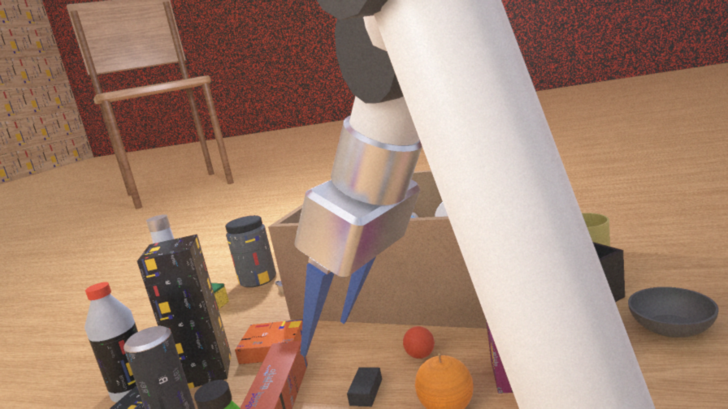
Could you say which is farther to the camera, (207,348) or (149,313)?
(149,313)

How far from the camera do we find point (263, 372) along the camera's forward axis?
25.31 inches

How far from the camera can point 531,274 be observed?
214 mm

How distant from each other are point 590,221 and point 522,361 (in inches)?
27.80

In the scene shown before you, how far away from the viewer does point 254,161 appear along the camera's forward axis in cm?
268.4

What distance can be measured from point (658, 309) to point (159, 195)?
78.73 inches

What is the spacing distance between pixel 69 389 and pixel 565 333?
0.801 meters

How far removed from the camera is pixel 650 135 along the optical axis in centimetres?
167.2

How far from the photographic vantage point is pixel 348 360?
705 millimetres

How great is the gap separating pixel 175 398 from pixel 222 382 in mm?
186

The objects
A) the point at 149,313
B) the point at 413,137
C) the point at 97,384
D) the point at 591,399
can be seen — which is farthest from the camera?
the point at 149,313

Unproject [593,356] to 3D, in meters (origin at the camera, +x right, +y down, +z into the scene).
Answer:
(0.097, 0.064, 0.211)

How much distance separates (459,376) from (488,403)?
0.061 meters

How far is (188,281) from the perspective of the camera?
0.670 metres

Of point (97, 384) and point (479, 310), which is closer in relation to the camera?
point (479, 310)

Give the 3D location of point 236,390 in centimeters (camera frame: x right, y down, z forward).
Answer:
(-17.4, 25.5, 68.3)

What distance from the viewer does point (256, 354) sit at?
2.419 ft

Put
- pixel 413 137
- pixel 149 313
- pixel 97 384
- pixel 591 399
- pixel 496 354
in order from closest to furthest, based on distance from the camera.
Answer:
pixel 591 399
pixel 413 137
pixel 496 354
pixel 97 384
pixel 149 313

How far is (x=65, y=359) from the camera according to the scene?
2.819 feet

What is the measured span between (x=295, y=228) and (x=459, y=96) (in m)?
0.600

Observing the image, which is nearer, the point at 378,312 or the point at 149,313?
the point at 378,312

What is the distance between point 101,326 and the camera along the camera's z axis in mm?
676

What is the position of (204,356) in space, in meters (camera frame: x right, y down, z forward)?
(-0.224, 0.213, 0.699)
